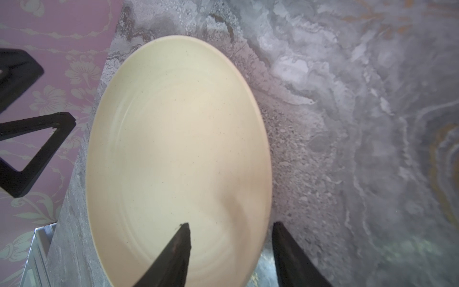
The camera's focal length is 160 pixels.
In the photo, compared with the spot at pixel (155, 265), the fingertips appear higher.
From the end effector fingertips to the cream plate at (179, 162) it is 7.4 centimetres.
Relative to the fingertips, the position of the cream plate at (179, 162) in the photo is higher.
